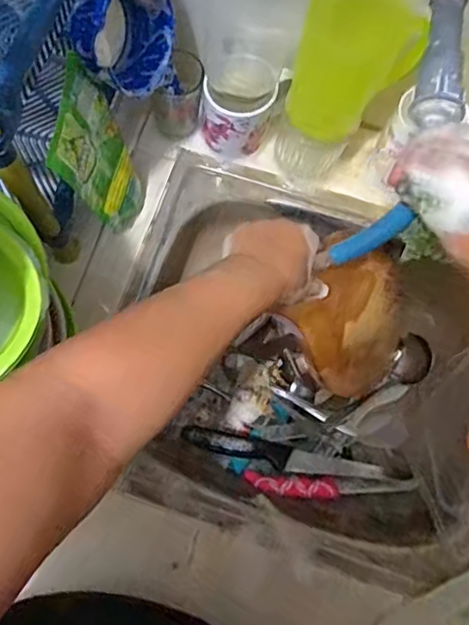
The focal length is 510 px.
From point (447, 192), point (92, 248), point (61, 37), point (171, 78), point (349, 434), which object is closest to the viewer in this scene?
point (447, 192)

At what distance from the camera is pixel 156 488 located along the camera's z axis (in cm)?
54.5

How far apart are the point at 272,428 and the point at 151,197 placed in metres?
0.31

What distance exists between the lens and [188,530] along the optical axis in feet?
1.73

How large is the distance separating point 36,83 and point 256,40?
22.5 centimetres

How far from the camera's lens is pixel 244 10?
46.7 cm

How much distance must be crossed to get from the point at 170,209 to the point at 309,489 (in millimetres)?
357

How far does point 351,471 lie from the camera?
2.075ft

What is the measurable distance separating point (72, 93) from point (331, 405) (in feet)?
1.54

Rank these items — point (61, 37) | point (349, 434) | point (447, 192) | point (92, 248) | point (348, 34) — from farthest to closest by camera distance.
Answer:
1. point (349, 434)
2. point (92, 248)
3. point (348, 34)
4. point (61, 37)
5. point (447, 192)

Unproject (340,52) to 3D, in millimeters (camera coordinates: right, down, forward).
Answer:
(103, -252, 473)

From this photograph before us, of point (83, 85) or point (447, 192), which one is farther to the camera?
point (83, 85)

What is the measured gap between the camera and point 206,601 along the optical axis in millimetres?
510

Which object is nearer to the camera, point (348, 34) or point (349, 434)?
point (348, 34)

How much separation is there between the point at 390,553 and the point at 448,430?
0.15m

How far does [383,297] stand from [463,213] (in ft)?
1.10

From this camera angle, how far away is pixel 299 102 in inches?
20.06

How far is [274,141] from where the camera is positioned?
0.60 m

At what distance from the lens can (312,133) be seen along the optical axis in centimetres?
53.6

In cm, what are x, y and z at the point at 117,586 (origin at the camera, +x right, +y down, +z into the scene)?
(-10.8, 24.4, 49.8)

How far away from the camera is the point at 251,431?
0.65m

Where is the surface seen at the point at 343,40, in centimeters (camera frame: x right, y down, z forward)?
(10.4, -26.0, 46.4)

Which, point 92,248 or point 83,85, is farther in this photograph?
point 92,248
